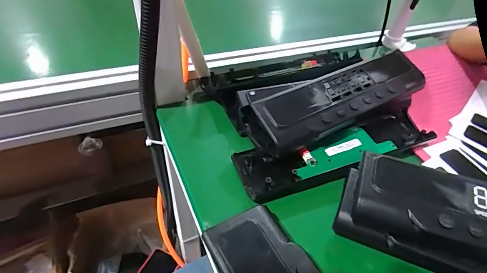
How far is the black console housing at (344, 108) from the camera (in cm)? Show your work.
Opposite edges: (248, 136), (420, 71)
Actual span ≈ 22.8 cm
Span in pixels = √((420 - 248)² + (136 - 71)²) = 184 px
Focal length ≈ 300 px
Distance from the camera = focal length · actual span / span in pixels = 300 · 22.8 / 184 = 37.2 cm
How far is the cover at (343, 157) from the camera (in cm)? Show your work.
Opposite edges: (241, 182), (435, 133)
Actual span ≈ 23.9 cm
Span in pixels = √((435 - 241)² + (182 - 133)²) = 200 px
Distance from the camera = focal length · actual span / span in pixels = 300 · 23.9 / 200 = 35.9 cm
